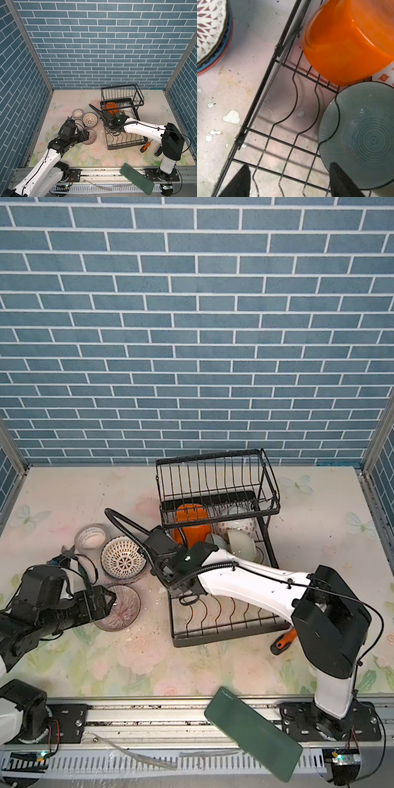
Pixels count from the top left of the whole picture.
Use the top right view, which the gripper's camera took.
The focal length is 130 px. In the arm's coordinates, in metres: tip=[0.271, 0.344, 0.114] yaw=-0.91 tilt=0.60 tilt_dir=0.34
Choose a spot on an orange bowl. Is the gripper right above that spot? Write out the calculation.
Orange bowl: pixel (360, 28)
Going straight down, the gripper lands at: (272, 139)
Gap right in the picture ~ 0.067 m
Gap up in the picture ~ 0.107 m
Picture right, in the arm's axes = (cos(yaw), sin(yaw)) = (cos(-0.91), sin(-0.91)) = (0.614, -0.790)
Picture up, in the arm's axes = (-sin(yaw), cos(yaw)) = (0.790, 0.614)
Move = gap right * picture right + gap up * picture up = 0.067 * (0.614, -0.790) + 0.107 * (0.790, 0.614) = (0.126, 0.013) m
Goal = tip + move = (0.271, 0.344) + (0.126, 0.013) = (0.397, 0.357) m
Length of the move = sqrt(0.126**2 + 0.013**2) = 0.127 m
Lined up (within 0.02 m)? 0.127 >= 0.02, so no
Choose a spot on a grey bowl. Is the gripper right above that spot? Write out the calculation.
Grey bowl: pixel (368, 135)
Going straight down, the gripper lands at: (272, 139)
Gap right in the picture ~ 0.102 m
Gap up in the picture ~ 0.014 m
Picture right, in the arm's axes = (cos(yaw), sin(yaw)) = (cos(-0.91), sin(-0.91)) = (0.614, -0.790)
Picture up, in the arm's axes = (-sin(yaw), cos(yaw)) = (0.790, 0.614)
Move = gap right * picture right + gap up * picture up = 0.102 * (0.614, -0.790) + 0.014 * (0.790, 0.614) = (0.074, -0.072) m
Goal = tip + move = (0.271, 0.344) + (0.074, -0.072) = (0.345, 0.272) m
Length of the move = sqrt(0.074**2 + (-0.072)**2) = 0.103 m
Lined up (within 0.02 m)? 0.103 >= 0.02, so no
